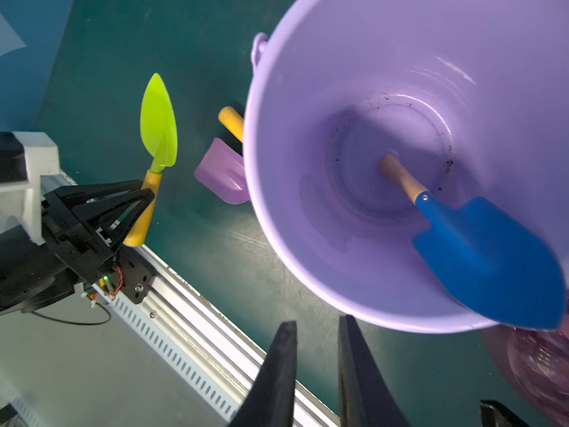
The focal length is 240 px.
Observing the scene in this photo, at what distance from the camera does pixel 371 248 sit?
221 millimetres

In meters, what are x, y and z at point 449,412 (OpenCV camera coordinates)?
(0.214, 0.238, 0.302)

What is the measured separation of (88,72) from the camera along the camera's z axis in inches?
17.38

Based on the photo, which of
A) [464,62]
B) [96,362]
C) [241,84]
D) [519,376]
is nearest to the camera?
[464,62]

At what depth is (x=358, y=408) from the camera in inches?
2.47

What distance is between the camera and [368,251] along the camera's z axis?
215 mm

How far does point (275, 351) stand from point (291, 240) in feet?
0.30

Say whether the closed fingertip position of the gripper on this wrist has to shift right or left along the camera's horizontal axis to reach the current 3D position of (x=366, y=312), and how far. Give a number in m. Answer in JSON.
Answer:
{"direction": "right", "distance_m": 0.040}

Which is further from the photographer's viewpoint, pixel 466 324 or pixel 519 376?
pixel 519 376

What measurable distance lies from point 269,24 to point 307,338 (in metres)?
0.42

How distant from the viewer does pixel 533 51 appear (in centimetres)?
13.1

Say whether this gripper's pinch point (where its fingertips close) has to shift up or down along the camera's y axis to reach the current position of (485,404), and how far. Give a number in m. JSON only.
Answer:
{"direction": "down", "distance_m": 0.073}

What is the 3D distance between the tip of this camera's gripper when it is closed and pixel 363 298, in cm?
6.8

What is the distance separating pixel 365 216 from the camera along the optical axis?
0.992 feet

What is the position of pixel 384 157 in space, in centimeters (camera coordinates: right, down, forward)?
(11.9, -6.2, 26.9)

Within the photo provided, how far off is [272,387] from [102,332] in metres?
0.57

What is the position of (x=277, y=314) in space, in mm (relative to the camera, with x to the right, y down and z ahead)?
(-8, 139, 369)

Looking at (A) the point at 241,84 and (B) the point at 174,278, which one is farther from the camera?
(B) the point at 174,278

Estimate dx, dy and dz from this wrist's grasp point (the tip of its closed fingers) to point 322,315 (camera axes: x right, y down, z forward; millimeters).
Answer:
(47, 90, 248)

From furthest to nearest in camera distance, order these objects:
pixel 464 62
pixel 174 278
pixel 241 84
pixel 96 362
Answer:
pixel 96 362
pixel 174 278
pixel 241 84
pixel 464 62

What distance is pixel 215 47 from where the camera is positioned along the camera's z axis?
1.154 ft

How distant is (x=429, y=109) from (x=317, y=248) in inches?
8.54

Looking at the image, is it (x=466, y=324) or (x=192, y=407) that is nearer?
(x=466, y=324)

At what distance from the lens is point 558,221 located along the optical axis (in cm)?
12.3

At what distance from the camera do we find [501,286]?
12.4 cm

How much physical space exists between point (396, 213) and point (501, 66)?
16.8 centimetres

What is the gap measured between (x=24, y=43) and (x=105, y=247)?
0.44m
